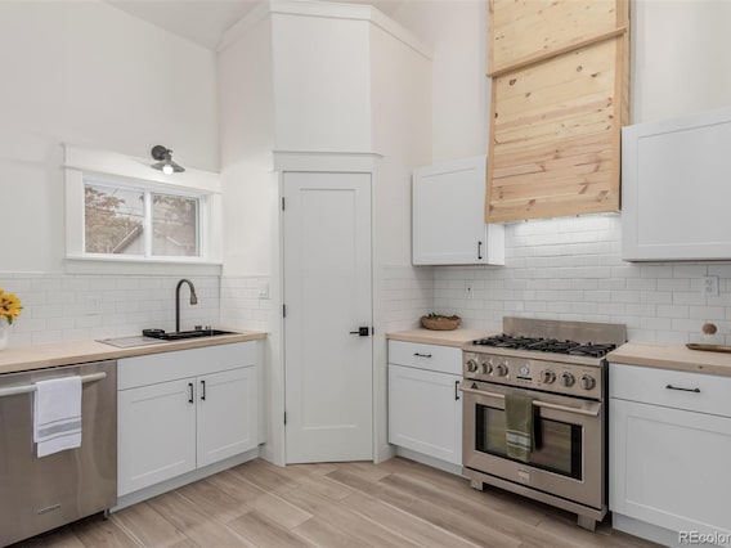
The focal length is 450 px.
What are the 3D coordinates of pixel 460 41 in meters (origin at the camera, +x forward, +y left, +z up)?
(3.82, -0.80, 1.97)

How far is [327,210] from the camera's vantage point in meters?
3.31

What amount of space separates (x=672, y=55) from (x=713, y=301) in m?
1.55

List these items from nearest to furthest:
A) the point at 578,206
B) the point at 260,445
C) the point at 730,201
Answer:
the point at 730,201 → the point at 578,206 → the point at 260,445

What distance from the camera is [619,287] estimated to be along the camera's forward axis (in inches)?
120

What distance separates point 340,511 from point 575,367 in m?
1.59

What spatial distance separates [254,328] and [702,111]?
3.30 m

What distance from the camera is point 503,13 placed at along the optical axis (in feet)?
10.6

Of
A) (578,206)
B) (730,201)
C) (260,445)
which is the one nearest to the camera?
(730,201)

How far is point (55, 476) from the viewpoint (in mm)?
2282

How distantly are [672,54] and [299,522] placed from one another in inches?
143

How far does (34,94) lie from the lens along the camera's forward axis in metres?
2.82

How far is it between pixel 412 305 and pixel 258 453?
1685 mm

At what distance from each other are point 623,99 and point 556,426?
202 centimetres

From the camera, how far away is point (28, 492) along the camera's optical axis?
2178mm

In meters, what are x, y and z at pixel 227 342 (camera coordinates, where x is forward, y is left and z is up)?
(3.15, 0.99, -0.49)

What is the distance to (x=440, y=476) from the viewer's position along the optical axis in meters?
3.13

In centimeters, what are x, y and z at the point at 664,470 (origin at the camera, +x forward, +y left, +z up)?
(231, -151, -99)

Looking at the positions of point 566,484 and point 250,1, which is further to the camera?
point 250,1

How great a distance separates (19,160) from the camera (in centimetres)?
275

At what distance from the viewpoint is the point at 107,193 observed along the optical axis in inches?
129

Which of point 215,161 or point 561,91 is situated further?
point 215,161

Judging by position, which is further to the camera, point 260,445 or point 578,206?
point 260,445
